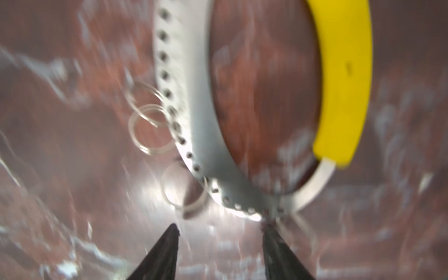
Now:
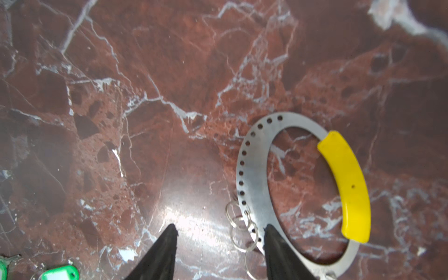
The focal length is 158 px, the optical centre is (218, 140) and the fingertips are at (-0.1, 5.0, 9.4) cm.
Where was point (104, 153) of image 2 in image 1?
out of view
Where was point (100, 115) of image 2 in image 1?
out of view
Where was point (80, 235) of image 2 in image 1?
[10, 259]
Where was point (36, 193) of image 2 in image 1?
out of view
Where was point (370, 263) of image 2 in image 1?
[355, 213]
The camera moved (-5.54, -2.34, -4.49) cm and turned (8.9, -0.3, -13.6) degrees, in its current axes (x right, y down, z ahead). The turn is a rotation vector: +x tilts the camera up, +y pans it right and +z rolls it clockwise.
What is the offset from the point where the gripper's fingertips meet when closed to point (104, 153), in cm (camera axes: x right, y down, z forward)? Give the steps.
Match in image 1: out of view, so can't triangulate
Depth by eye ≈ 15.9 cm
Right of the camera = (x - centre x) × depth / focal length = (104 - 218) × 15.9 / 158 = -11.5 cm
Down from the camera = (y - centre y) × depth / focal length = (153 - 140) × 15.9 / 158 = 1.3 cm
Offset = (right, down, depth) - fingertips = (-11.5, 1.3, 15.9) - (-0.1, 5.0, 9.4) = (-11.4, -3.7, 6.5) cm
Between the fingers? no
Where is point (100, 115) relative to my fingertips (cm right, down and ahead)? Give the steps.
Match in image 1: out of view, so can't triangulate
Depth by eye ≈ 15.6 cm
Right of the camera = (x - centre x) × depth / focal length = (100 - 218) × 15.6 / 158 = -11.7 cm
Down from the camera = (y - centre y) × depth / focal length = (115 - 140) × 15.6 / 158 = -2.5 cm
Offset = (right, down, depth) - fingertips = (-11.7, -2.5, 15.6) - (-0.1, 5.0, 9.4) = (-11.6, -7.5, 6.2) cm
Between the fingers? no
